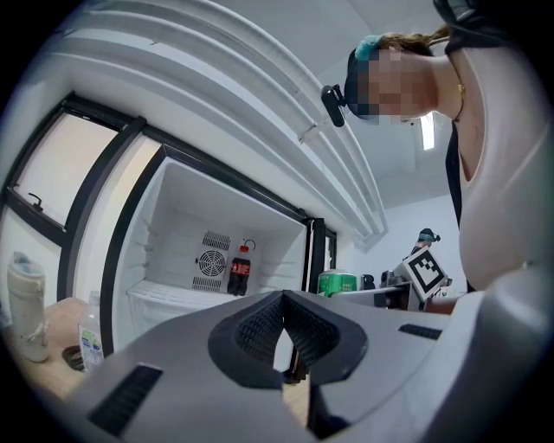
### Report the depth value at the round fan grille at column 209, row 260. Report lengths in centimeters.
Around 36.7 centimeters

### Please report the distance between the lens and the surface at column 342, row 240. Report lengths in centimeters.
Around 189.3 centimeters

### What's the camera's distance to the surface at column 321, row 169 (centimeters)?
Around 117.4 centimeters

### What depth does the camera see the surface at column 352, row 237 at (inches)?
Around 71.1 inches

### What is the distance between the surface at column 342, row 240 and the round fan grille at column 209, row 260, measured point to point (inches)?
Around 76.7 inches

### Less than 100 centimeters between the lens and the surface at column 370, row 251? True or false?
False

